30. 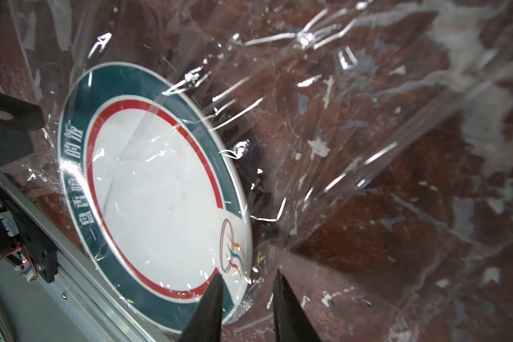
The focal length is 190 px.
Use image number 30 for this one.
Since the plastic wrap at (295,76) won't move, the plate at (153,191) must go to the right in the image to meet it.
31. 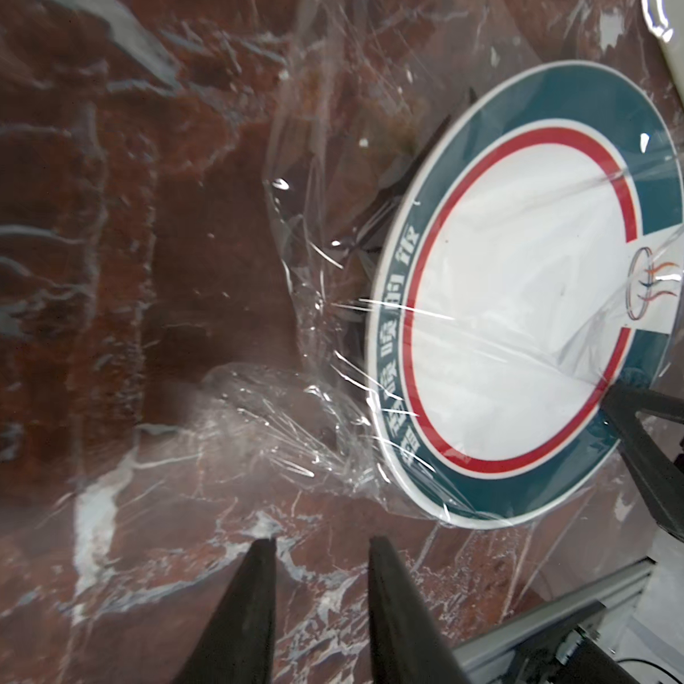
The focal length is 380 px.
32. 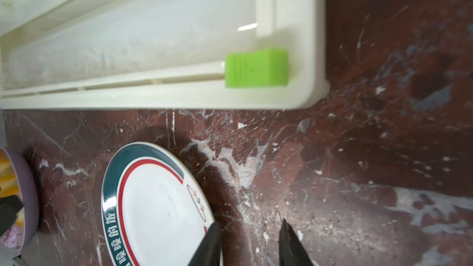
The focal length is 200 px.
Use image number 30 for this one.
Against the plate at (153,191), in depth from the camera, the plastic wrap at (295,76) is closer.
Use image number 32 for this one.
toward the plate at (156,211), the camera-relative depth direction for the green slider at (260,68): farther
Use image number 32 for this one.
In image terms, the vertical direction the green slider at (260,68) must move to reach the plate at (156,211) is down.
